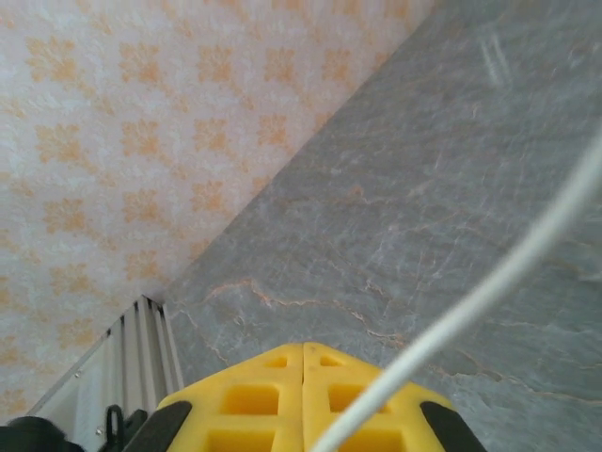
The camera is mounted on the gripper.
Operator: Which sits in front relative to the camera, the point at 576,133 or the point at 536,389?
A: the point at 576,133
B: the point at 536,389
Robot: B
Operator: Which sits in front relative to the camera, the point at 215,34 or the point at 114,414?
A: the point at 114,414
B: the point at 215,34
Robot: A
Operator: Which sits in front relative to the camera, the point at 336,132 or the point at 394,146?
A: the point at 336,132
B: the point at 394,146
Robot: B
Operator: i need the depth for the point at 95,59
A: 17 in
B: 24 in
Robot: A
